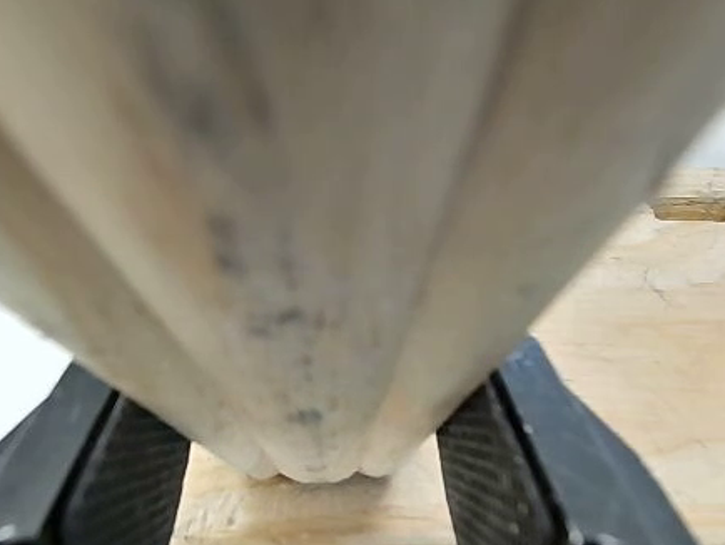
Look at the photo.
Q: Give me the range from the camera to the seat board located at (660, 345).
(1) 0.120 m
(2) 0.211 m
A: 1
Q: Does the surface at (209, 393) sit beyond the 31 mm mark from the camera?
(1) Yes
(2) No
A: 1
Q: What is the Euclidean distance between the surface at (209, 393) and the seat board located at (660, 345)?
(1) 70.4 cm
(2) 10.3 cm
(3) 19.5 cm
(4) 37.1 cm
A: 2
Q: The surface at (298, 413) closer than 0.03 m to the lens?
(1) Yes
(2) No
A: 2
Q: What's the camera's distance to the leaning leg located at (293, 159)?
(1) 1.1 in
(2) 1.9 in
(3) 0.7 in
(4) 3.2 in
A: 2
